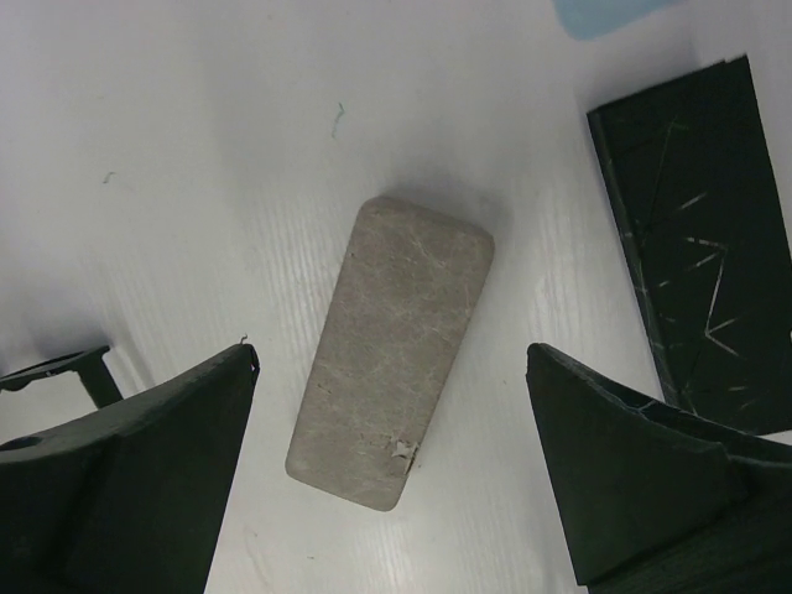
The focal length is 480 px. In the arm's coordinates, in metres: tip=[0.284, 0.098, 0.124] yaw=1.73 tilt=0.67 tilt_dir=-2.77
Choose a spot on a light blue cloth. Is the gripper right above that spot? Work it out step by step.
Light blue cloth: at (587, 19)
Spot straight below the gripper: (417, 296)
Gap right in the image ≈ 0.071 m
Gap up in the image ≈ 0.123 m
Image right, in the arm's axes = (cos(yaw), sin(yaw)) = (cos(1.73), sin(1.73)) = (-0.159, 0.987)
Image up, in the arm's axes = (-sin(yaw), cos(yaw)) = (-0.987, -0.159)
Move = gap right × image right + gap up × image up = 0.071 × (-0.159, 0.987) + 0.123 × (-0.987, -0.159) = (-0.133, 0.051) m
Goal = tip + move = (0.284, 0.098) + (-0.133, 0.051) = (0.151, 0.149) m
Distance to move = √((-0.133)² + 0.051²) = 0.142 m
Lined up (within 0.02 m)? 0.142 ≥ 0.02, so no
